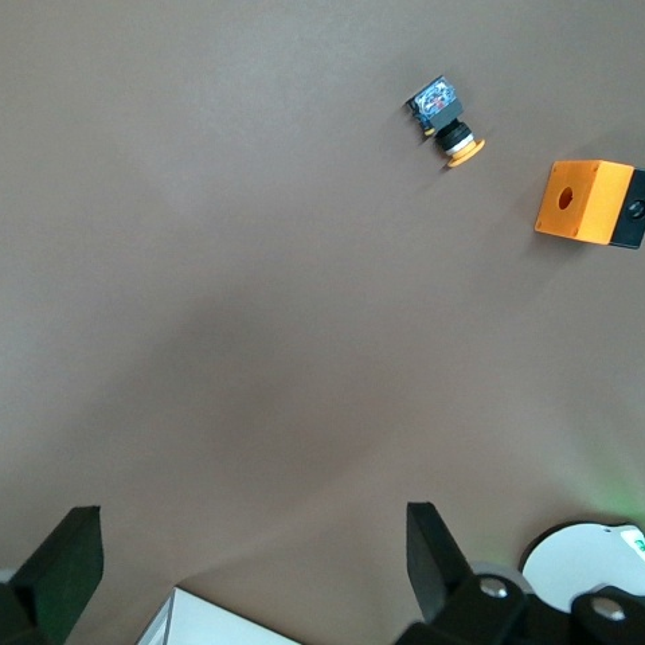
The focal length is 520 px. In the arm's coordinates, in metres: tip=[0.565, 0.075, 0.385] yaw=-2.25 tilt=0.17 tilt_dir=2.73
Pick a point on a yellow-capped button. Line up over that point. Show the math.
Yellow-capped button: pixel (446, 124)
Spot straight below the gripper: (255, 277)
Gap right in the image ≈ 0.181 m
Gap up in the image ≈ 0.146 m
Image right, in the arm's axes = (cos(yaw), sin(yaw)) = (cos(-2.25), sin(-2.25)) = (-0.628, -0.778)
Image up, in the arm's axes = (-sin(yaw), cos(yaw)) = (0.778, -0.628)
Move = gap right * image right + gap up * image up = 0.181 * (-0.628, -0.778) + 0.146 * (0.778, -0.628) = (0.000, -0.233) m
Goal = tip + move = (0.565, 0.075) + (0.000, -0.233) = (0.565, -0.158) m
Distance to move = sqrt(0.000^2 + (-0.233)^2) = 0.233 m
Lined up already (within 0.02 m)? 0.233 >= 0.02, so no
